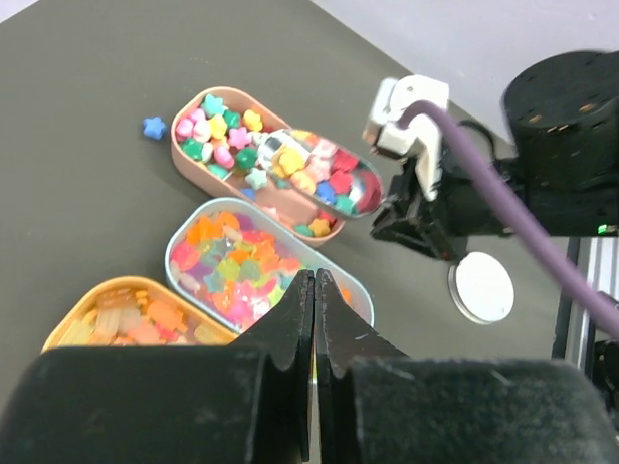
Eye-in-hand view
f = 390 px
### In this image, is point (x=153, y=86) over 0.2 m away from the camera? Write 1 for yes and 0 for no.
1

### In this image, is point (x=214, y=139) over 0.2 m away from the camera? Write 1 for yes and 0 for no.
1

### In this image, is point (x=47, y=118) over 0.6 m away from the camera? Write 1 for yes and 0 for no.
0

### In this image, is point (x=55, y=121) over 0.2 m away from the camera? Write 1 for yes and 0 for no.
1

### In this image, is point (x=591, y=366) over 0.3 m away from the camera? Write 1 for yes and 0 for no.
1

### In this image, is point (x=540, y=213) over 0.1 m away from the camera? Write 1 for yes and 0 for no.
1

